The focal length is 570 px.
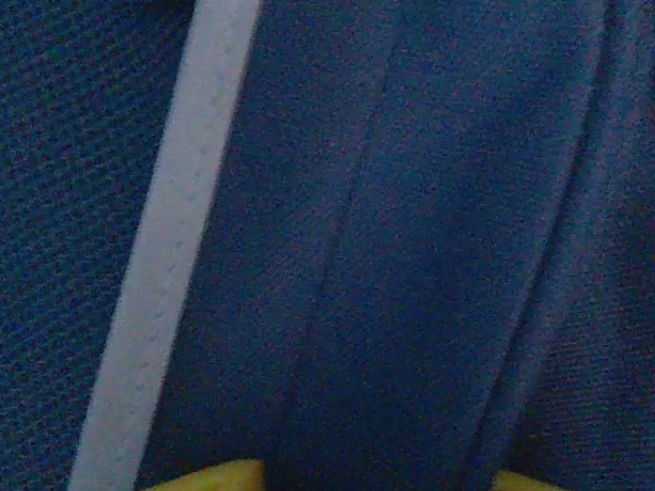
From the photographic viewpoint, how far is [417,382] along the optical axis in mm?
79

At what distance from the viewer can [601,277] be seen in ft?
0.29

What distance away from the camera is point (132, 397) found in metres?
0.08

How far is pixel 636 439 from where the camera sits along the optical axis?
8.6 cm

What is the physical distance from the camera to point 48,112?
9.2 cm

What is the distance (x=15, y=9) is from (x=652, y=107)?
0.336ft

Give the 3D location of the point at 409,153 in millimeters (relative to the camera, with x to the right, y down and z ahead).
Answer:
(12, -13, 83)

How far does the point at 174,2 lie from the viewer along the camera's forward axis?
0.09 meters

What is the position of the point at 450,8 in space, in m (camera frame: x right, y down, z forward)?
(0.018, -0.034, 0.083)

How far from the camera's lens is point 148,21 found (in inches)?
3.55

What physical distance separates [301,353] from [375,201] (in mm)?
25

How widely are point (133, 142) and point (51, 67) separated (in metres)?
0.02

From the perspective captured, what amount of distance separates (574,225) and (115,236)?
6.8 cm

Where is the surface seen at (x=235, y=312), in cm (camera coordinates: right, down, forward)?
(-1.4, 1.0, 8.5)

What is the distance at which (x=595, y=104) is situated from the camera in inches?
2.94

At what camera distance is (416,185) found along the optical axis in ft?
0.27

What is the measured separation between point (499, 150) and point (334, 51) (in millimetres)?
28
